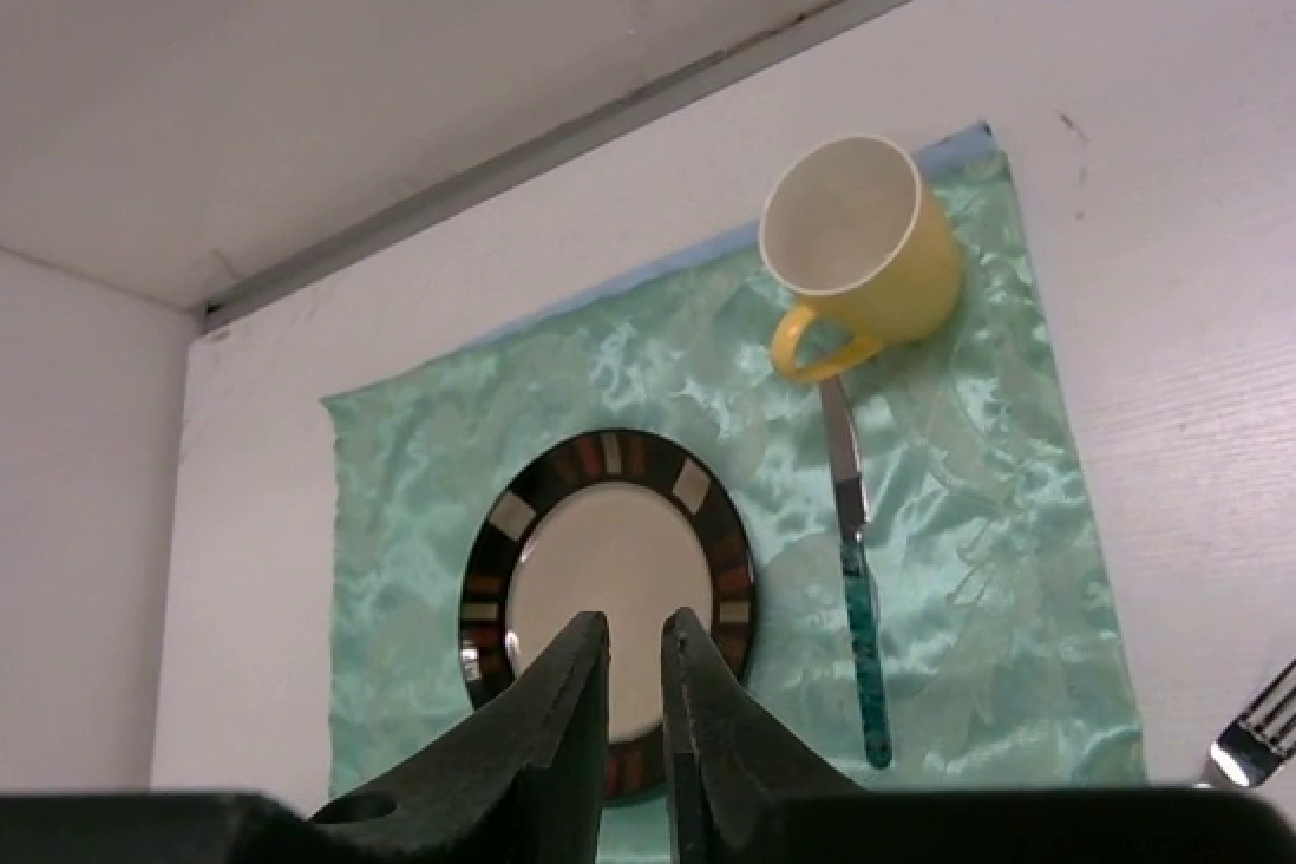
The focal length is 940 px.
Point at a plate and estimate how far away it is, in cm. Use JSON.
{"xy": [619, 525], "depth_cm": 58.1}
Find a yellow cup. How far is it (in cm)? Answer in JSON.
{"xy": [855, 234], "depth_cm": 46.9}
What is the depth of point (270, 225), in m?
0.82
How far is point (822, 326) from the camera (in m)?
0.52
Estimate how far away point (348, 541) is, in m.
0.73
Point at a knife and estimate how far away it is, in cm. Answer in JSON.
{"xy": [848, 494], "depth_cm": 50.6}
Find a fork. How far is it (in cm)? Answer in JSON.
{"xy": [1259, 742], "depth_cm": 38.3}
